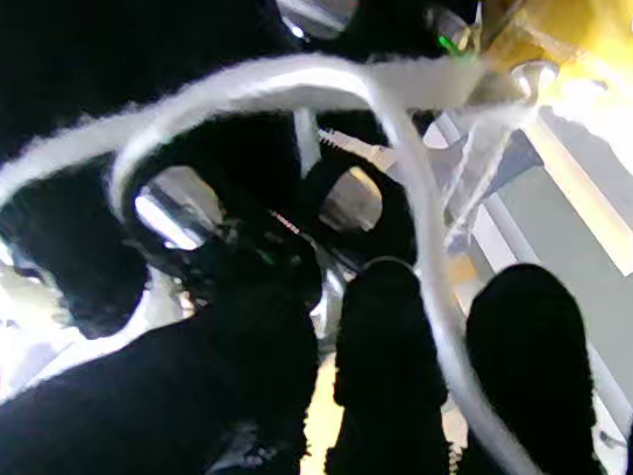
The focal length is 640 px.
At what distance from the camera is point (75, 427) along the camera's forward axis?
64 millimetres

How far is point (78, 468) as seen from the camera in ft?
0.201

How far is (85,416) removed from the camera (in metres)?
0.065

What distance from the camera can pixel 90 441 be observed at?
0.208ft

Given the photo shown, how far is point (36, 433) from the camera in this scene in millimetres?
63

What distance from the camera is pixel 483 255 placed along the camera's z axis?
672 millimetres

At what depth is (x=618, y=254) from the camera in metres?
0.551
